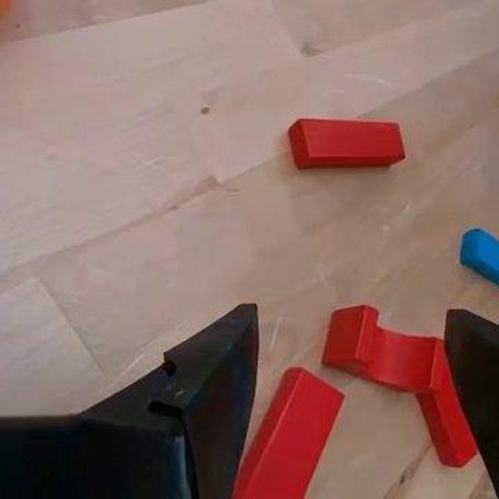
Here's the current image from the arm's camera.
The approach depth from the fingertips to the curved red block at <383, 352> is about 11.4 cm.
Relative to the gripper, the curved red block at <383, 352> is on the right.
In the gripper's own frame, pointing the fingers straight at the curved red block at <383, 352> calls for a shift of 2.7 cm right and 7.8 cm down.
